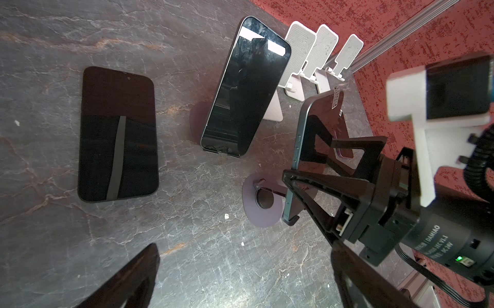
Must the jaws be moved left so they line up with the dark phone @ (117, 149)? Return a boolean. True
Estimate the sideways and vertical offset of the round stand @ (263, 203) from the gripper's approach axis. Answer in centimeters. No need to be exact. 3 to the right; 11 down
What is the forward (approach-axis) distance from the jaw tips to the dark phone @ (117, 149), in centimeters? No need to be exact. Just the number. 12
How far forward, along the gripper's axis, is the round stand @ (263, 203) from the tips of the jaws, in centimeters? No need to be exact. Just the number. 16
